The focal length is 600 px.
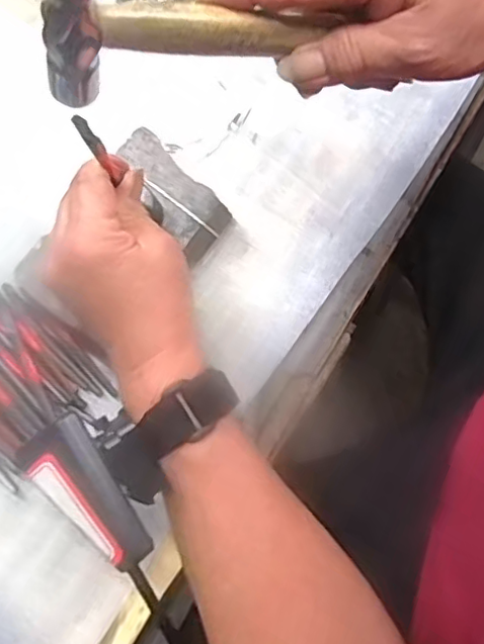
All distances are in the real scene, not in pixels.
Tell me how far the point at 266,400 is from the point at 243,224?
11.8 cm

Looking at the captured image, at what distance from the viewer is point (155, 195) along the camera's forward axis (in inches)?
15.35

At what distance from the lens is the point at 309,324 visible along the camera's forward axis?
1.278 feet

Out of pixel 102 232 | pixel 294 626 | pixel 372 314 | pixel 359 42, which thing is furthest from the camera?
pixel 372 314

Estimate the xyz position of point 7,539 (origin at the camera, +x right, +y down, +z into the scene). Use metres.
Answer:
(-0.135, 0.124, 0.410)

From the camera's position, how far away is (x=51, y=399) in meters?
0.41

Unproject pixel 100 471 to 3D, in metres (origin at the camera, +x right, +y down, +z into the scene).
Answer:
(-0.060, 0.063, 0.293)

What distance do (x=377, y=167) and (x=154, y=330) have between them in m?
0.20

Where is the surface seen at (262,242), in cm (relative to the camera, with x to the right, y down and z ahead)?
(1.4, -5.5, 40.8)

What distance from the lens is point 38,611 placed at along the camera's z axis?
1.298 feet

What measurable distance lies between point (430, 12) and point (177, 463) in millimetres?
224

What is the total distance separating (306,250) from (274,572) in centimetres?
19.5

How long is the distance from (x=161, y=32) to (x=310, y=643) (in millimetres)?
248

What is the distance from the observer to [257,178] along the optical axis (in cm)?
41.9

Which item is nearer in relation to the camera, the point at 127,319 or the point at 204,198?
the point at 127,319

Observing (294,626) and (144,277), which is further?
(144,277)

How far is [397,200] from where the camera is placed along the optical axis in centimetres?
39.3

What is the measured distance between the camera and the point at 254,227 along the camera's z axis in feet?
1.35

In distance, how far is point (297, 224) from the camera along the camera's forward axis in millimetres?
406

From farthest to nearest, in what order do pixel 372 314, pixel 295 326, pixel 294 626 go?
pixel 372 314 > pixel 295 326 > pixel 294 626

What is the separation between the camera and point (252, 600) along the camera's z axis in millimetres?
275

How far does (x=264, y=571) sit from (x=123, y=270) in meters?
0.15

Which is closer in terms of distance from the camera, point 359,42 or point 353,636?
point 359,42
